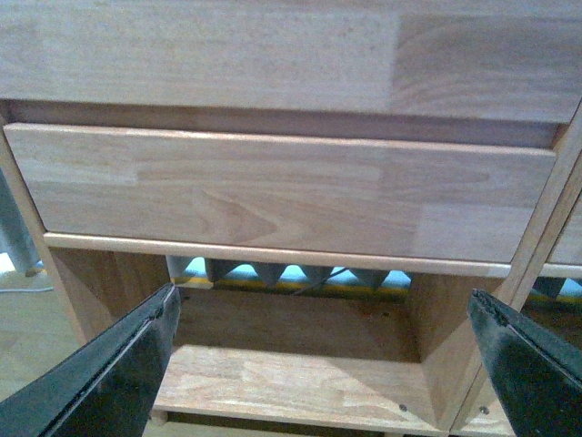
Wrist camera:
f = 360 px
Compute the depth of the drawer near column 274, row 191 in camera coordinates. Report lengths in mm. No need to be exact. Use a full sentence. From where the picture was taken, the drawer near column 274, row 191 is about 379 millimetres away.
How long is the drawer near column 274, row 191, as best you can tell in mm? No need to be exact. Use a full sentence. From one end to the other, the drawer near column 274, row 191 is roughly 541 millimetres.
